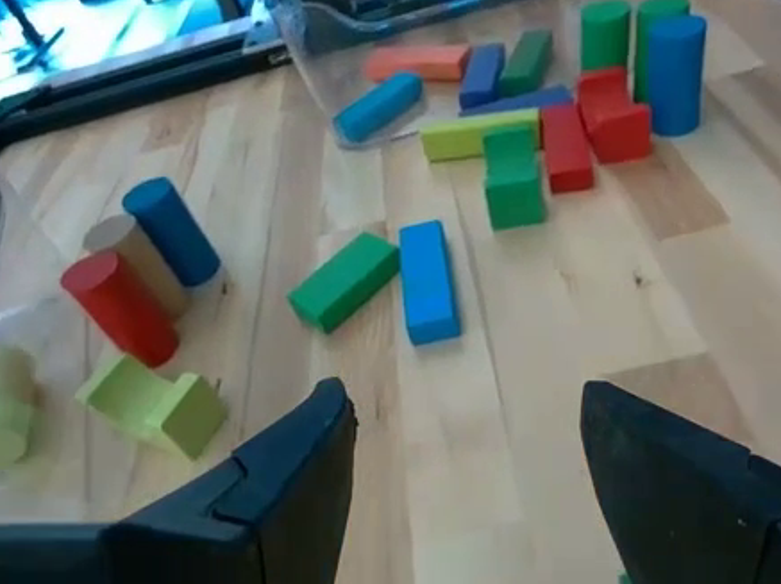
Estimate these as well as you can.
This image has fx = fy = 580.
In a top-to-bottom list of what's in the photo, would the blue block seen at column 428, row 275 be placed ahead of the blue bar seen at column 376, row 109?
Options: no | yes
no
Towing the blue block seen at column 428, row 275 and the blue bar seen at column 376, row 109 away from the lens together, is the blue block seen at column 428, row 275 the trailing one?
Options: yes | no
yes
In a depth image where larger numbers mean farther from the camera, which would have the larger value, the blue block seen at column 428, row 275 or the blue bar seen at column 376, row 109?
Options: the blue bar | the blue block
the blue bar
